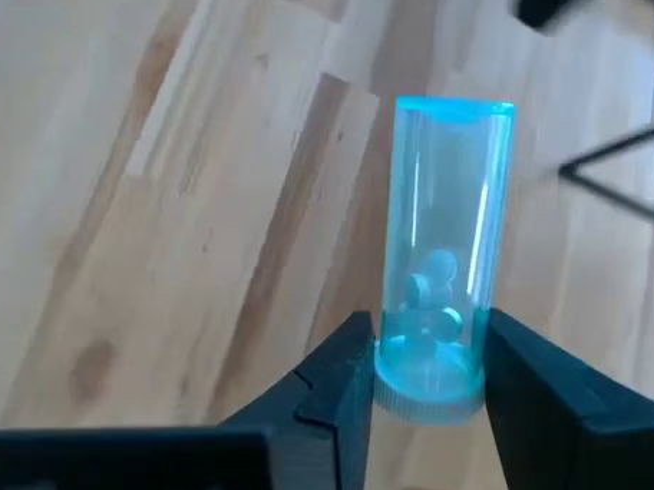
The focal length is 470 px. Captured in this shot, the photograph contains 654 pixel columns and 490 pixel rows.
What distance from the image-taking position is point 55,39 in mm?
284

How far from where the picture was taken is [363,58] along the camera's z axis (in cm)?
32.9

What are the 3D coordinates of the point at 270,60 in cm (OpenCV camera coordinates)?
(-3.6, -12.1, 31.3)

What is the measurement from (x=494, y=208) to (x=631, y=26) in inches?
17.19

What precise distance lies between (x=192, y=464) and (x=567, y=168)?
389 mm

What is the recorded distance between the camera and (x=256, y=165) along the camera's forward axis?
0.30m

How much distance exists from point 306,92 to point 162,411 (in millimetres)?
214

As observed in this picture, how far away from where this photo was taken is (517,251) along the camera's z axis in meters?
0.34

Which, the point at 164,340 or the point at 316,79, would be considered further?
the point at 316,79

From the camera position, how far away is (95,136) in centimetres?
28.2

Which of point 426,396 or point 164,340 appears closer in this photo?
point 426,396

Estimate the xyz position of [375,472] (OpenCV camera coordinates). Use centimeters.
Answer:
(3.1, 14.4, 29.1)

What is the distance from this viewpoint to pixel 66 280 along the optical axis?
0.27m

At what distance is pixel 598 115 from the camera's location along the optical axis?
0.38 meters

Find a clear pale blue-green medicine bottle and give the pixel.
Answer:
(441, 250)

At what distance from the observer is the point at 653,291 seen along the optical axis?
14.34 inches

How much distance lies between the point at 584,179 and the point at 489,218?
1.064 feet

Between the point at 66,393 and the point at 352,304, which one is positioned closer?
the point at 66,393
